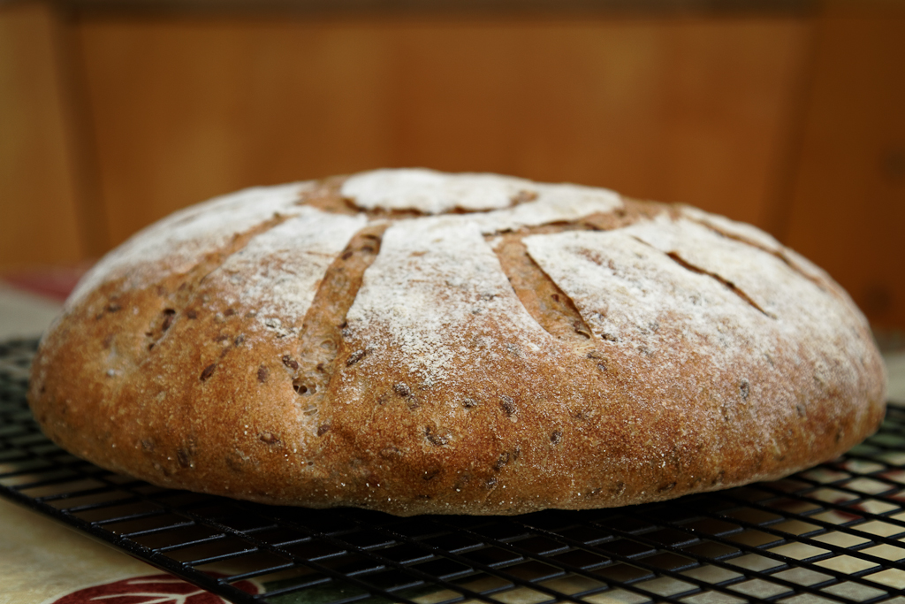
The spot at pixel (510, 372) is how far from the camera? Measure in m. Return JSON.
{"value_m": 0.375}
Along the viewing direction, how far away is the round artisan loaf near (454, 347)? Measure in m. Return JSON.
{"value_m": 0.378}
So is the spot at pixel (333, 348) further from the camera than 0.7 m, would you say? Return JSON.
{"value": false}
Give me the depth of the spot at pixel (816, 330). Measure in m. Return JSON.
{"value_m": 0.408}
